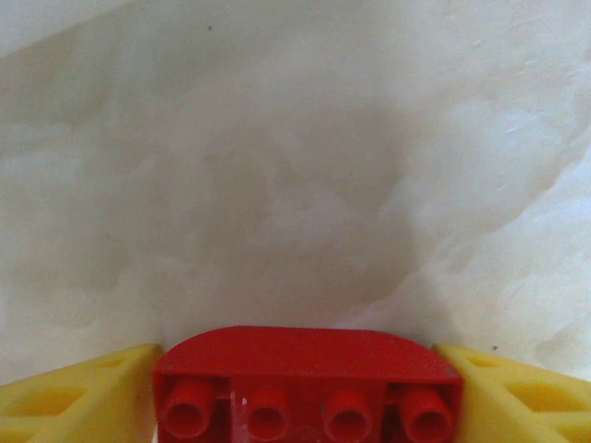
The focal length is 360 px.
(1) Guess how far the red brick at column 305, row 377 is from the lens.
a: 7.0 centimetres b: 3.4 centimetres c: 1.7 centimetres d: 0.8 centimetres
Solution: a
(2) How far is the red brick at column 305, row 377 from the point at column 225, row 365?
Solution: 1.6 centimetres
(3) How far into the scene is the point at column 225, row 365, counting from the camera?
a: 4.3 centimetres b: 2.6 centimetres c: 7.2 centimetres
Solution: c
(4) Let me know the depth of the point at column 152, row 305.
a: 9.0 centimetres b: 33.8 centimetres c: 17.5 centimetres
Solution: a
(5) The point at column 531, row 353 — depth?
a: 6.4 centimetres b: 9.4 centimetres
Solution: b
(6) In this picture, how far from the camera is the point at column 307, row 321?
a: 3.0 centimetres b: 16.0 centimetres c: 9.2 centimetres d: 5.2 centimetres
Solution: c
